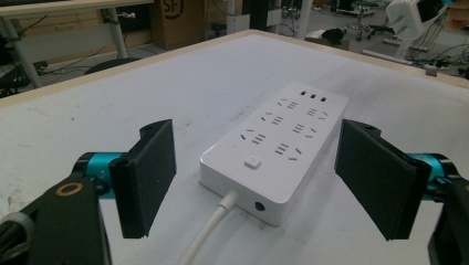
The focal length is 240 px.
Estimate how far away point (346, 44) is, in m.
2.12
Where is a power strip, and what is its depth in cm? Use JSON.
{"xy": [259, 162], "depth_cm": 21.2}
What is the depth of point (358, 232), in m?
0.20
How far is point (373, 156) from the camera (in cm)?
8.4
